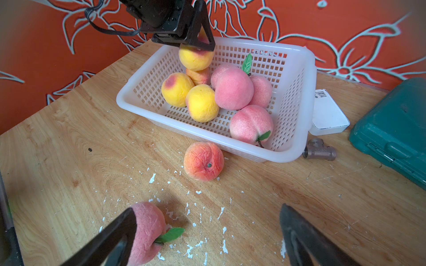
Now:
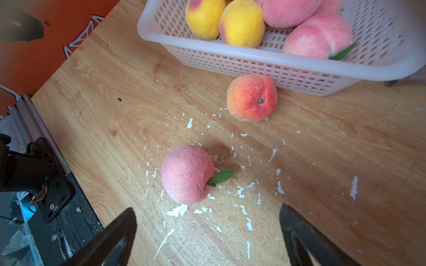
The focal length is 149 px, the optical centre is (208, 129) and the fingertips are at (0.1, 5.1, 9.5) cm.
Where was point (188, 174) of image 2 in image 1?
[136, 233]
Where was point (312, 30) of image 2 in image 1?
[245, 117]
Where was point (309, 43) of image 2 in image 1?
[243, 125]
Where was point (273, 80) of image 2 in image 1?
[220, 148]
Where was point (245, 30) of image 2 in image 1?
[202, 107]
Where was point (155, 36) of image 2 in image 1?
[129, 107]
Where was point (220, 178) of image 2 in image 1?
[169, 236]
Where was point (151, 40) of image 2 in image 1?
[126, 109]
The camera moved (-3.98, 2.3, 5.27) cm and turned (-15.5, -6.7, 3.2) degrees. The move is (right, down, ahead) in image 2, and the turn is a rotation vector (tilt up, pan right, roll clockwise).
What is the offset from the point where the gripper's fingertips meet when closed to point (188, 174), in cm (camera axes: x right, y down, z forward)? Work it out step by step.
Same point in image 1: (136, 233)
Lens distortion: small, but non-square pixels can throw off triangulation
Depth ≈ 17.7 cm
Right of the camera ≈ -2.3 cm
Down from the camera ≈ 4.9 cm
From the fingertips = (right, down, depth) − fingertips = (-2.3, 4.9, 17.7) − (0.1, 5.1, 9.5) = (-2.4, -0.2, 8.2) cm
Between the fingers? no
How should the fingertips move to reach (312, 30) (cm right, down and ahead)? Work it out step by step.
Same point in image 1: (245, 117)
Lens distortion: small
Corrected for the turn = (245, 117) rotated by (15.5, 6.7, -3.2) degrees = (265, 70)
Parallax in x = 265 − 312 = -47 px
Pixels from centre = 265 − 208 = 57 px
Depth = (focal length × move right − pixels from centre × move ahead) / parallax = (149 × (-3.98) − 57 × 5.27) / (-47) = (-593.02 − 300.39) / (-47) = -893.41 / (-47) = 19.0 cm
Right of the camera ≈ 13.3 cm
Down from the camera ≈ -11.8 cm
From the fingertips = (right, down, depth) − fingertips = (13.3, -11.8, 19.0) − (0.1, 5.1, 9.5) = (13.2, -16.9, 9.5) cm
Between the fingers? no
